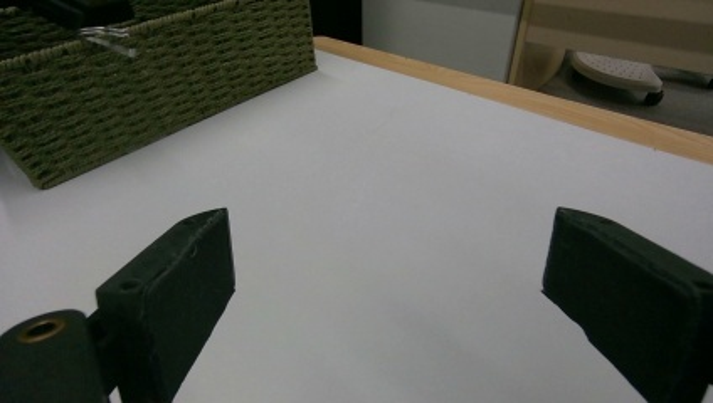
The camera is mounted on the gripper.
[request] Say the depth of pixel (653, 376). Give it in m. Format: JSON
[reply] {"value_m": 0.067}
[request] What's the spatial distance between pixel (264, 88) and pixel (73, 254) in m? Format: JSON
[reply] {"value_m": 0.300}
[request] In three-dimensional space, how far apart are pixel (532, 368) and pixel (132, 291) in m? Format: JSON
[reply] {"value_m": 0.216}
